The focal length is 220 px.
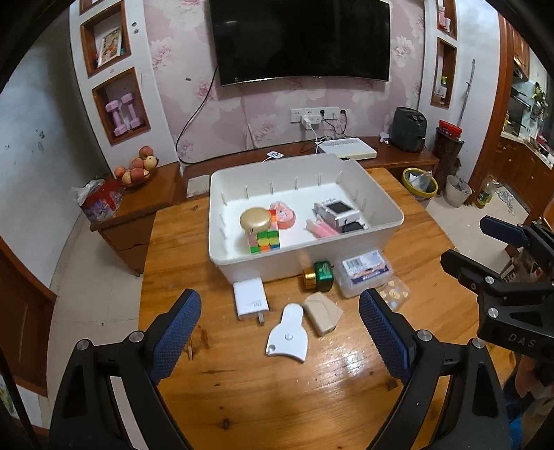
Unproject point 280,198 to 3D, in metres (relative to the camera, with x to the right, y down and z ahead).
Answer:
(0.008, -0.061, 0.487)

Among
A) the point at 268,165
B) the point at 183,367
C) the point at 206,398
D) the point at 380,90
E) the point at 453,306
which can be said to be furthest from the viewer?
the point at 380,90

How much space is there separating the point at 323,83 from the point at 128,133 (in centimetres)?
116.5

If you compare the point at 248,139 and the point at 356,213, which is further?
the point at 248,139

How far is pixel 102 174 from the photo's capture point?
774 mm

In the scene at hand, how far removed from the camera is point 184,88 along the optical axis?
91.9 cm

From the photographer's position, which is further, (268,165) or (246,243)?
(268,165)

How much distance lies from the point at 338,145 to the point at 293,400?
4.140ft

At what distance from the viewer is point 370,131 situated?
1381 millimetres

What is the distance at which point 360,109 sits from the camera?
1244 mm

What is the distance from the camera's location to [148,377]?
0.152 feet

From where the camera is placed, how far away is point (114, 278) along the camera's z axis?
1.11 metres

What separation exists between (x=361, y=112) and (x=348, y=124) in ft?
0.44

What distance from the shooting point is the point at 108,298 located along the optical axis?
1.00 meters

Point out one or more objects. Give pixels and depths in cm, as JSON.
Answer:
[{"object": "charger", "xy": [250, 299], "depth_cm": 29.3}]

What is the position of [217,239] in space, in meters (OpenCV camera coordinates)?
(-0.097, 0.023, 0.342)

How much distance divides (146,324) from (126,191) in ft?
3.05

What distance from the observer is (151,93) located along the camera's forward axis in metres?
0.80
